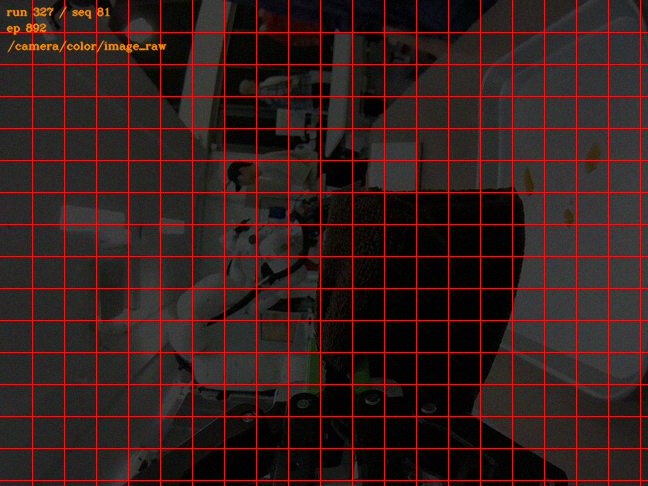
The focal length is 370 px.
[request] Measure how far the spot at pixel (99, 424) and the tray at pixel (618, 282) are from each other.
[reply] Around 344 cm.
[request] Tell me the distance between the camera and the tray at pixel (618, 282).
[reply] It's roughly 25 cm from the lens.
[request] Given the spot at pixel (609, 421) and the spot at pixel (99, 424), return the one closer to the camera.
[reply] The spot at pixel (609, 421) is closest.
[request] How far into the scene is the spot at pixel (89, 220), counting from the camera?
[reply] Roughly 248 cm.
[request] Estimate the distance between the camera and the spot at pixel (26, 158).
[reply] About 160 cm.
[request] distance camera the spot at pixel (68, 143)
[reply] I'd estimate 204 cm.
